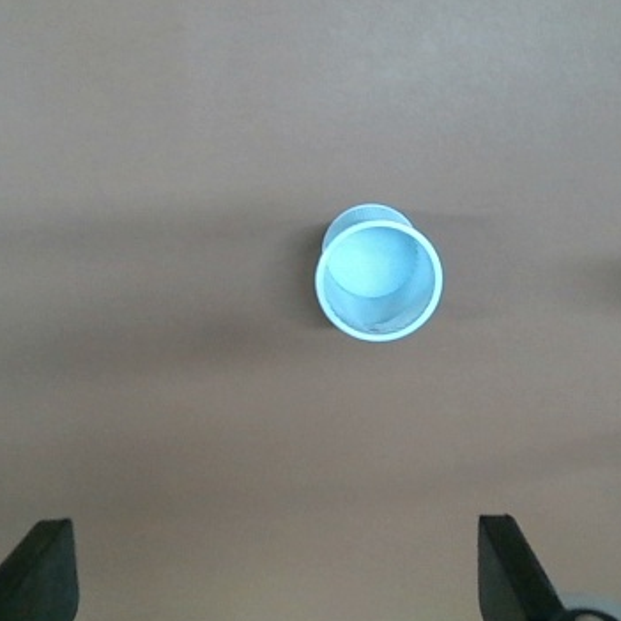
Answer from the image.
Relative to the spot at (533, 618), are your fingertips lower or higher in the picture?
higher
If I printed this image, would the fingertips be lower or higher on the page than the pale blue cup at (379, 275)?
lower
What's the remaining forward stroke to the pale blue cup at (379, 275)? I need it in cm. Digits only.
41.9
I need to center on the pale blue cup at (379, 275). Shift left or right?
right
